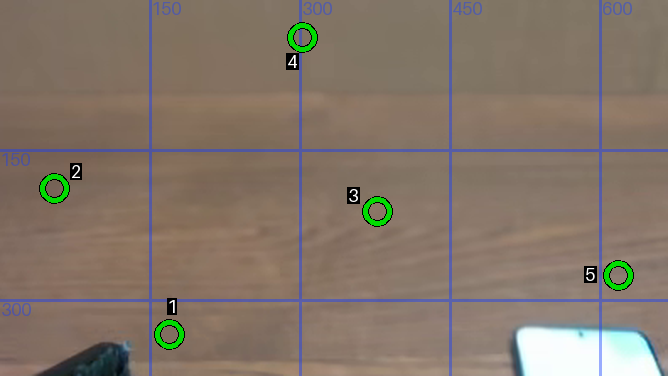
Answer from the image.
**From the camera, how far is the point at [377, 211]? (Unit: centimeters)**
42.0 cm

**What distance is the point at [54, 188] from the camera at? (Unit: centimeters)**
47.4 cm

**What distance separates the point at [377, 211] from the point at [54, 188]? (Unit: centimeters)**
26.6 cm

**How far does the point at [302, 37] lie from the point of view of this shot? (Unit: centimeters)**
60.0 cm

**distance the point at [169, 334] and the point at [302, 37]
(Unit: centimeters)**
37.1 cm

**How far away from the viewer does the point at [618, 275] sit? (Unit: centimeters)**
34.3 cm

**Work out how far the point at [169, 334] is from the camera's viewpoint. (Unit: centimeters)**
33.1 cm

